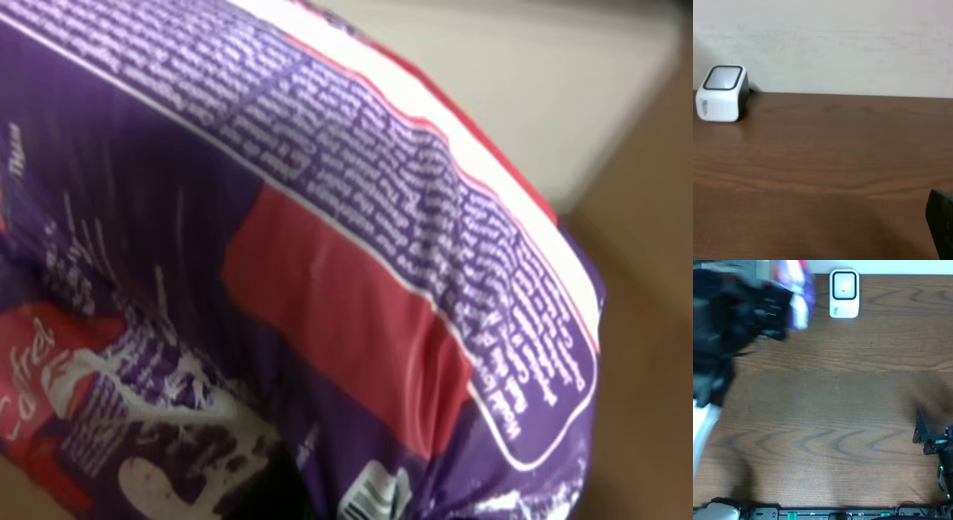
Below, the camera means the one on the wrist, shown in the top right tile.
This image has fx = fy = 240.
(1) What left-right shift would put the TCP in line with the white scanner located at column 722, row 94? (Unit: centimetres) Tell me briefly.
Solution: 16.1 cm left or so.
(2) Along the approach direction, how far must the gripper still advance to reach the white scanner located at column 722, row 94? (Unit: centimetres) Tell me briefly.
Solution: Something like 37.4 cm.
